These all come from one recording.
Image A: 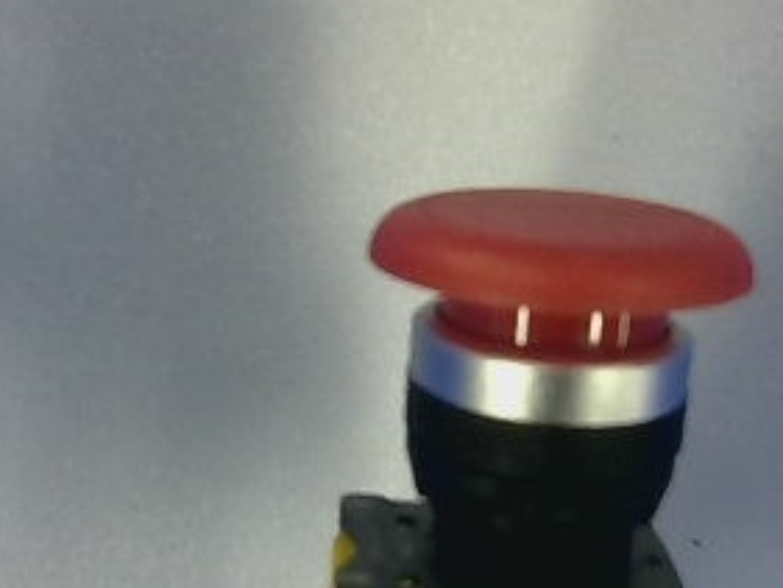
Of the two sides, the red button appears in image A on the right.
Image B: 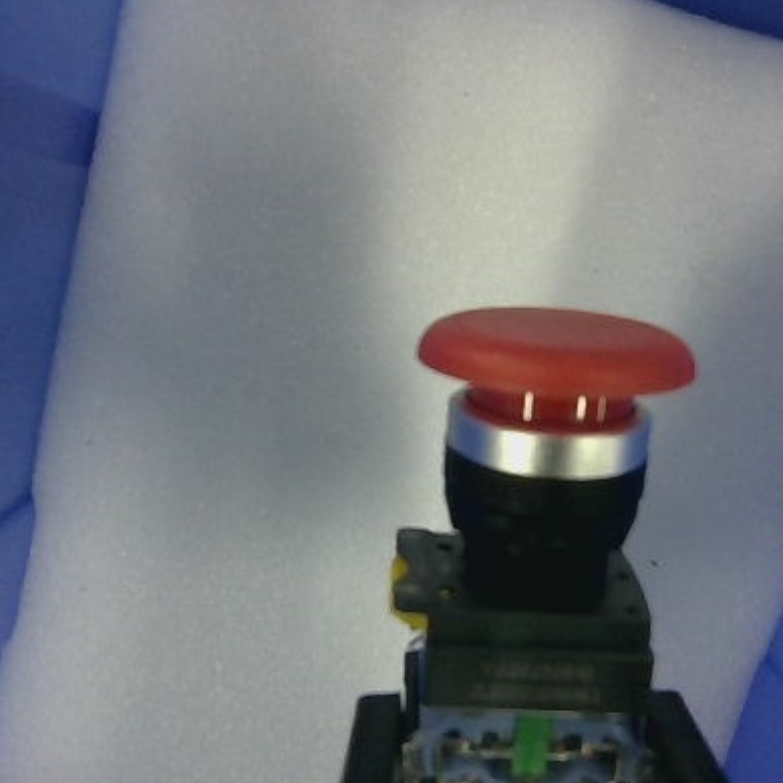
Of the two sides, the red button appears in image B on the right.
